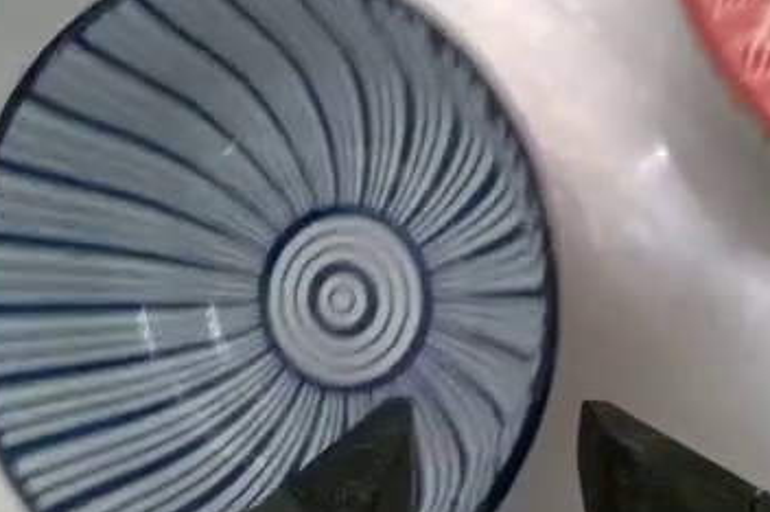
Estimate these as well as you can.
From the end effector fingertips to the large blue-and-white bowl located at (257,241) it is 4 inches.
